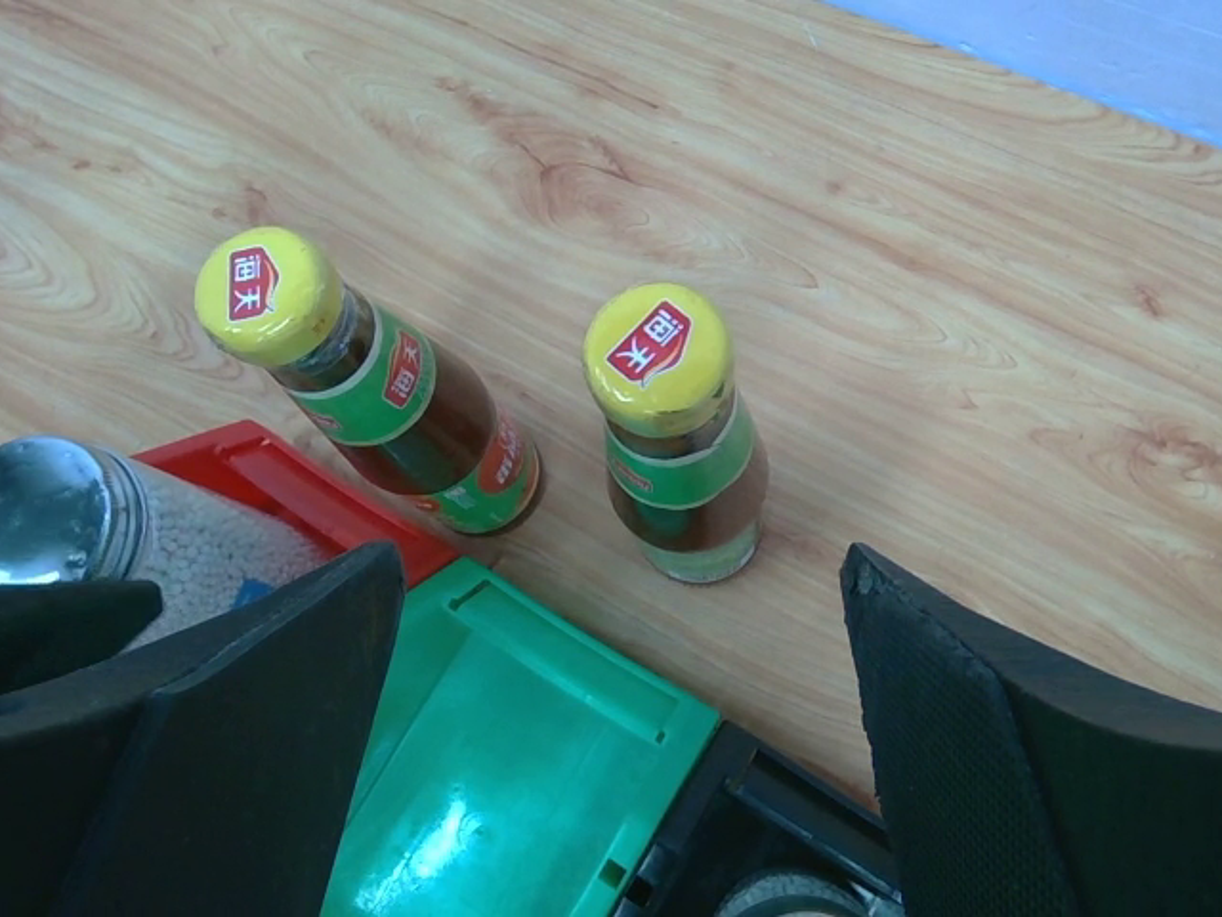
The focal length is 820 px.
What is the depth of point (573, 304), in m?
0.394
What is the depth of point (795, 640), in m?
0.337
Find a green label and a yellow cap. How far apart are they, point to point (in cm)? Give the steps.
Green label: pixel (684, 482), depth ~ 21.4 cm
Yellow cap: pixel (268, 297), depth ~ 19.0 cm
Difference across the image ~ 10.7 cm
Depth difference = 21.4 - 19.0 = 2.4 cm
Distance = sqrt(difference across the image**2 + depth difference**2) = sqrt(10.7**2 + 2.4**2) = 11.0 cm
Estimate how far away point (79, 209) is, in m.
0.446
